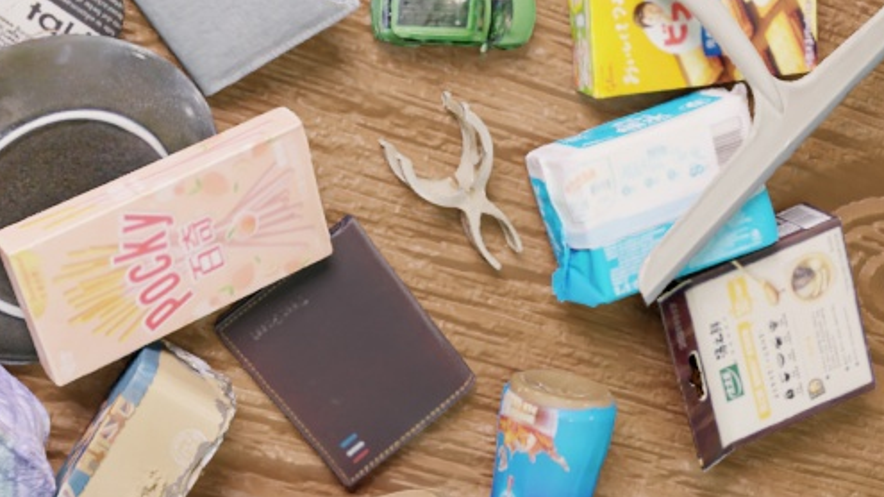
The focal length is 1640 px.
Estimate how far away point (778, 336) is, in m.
0.925
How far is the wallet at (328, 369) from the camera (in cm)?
89.5
